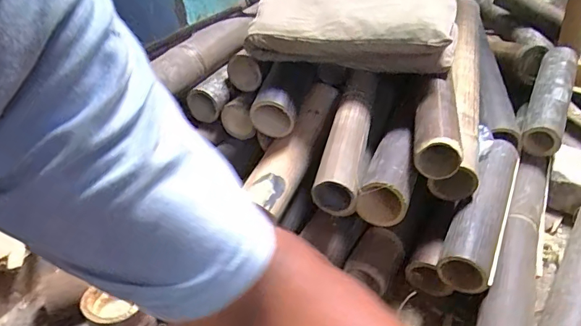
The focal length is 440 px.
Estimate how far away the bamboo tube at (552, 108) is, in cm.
79.2
